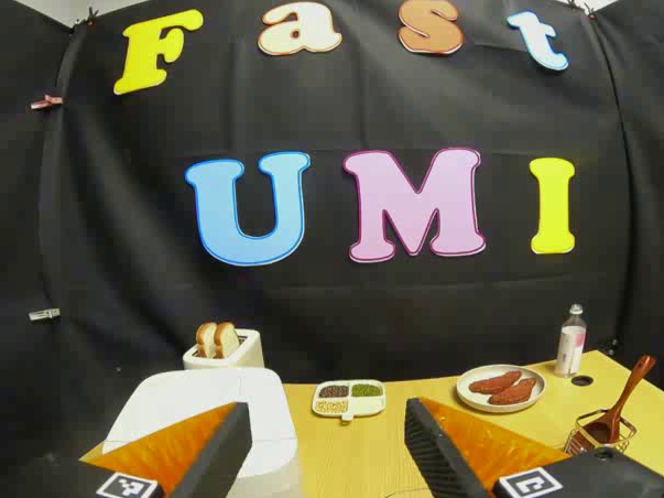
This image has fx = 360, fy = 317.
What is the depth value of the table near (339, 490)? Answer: 41.4 centimeters.
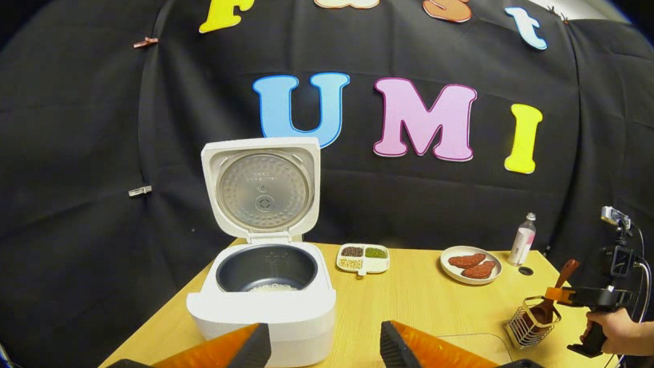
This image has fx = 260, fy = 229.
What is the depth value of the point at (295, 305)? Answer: 31.2 centimeters.
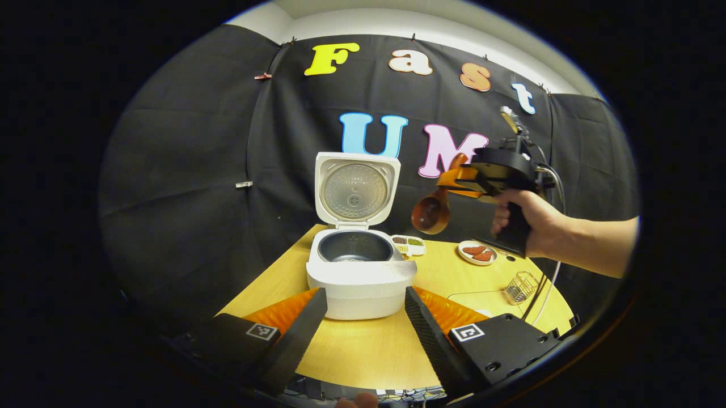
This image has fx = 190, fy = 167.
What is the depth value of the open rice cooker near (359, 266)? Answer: 34.4 centimeters.
